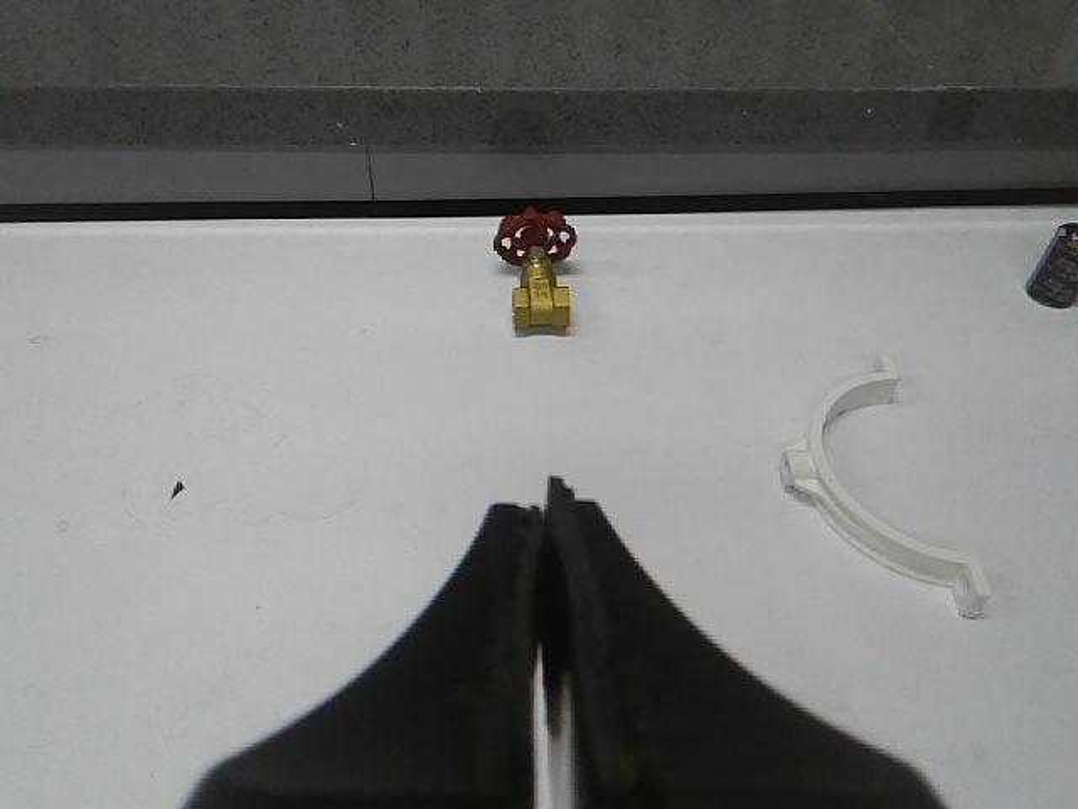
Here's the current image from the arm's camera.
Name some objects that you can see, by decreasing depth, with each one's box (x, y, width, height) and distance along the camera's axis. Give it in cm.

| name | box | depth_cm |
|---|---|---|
| brass valve | [512, 246, 59, 83] | 48.3 |
| white curved plastic part | [780, 356, 210, 263] | 41.2 |
| small black plastic piece | [541, 479, 401, 330] | 6.5 |
| small black plastic piece | [187, 506, 355, 303] | 6.4 |

